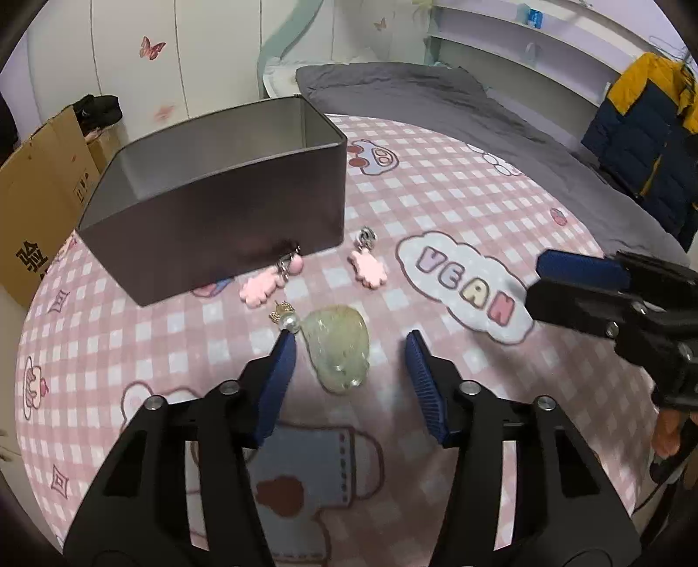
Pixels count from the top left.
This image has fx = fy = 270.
[INFO] distance camera to pixel (x=125, y=207): 82 millimetres
[INFO] depth to the pale green translucent pendant: 117 millimetres
[INFO] pixel of the pink checked bedspread: (x=436, y=210)
[INFO] relative depth pixel (x=220, y=333) wrt pixel (x=334, y=432): 24 millimetres
[INFO] dark open tin box visible: Yes
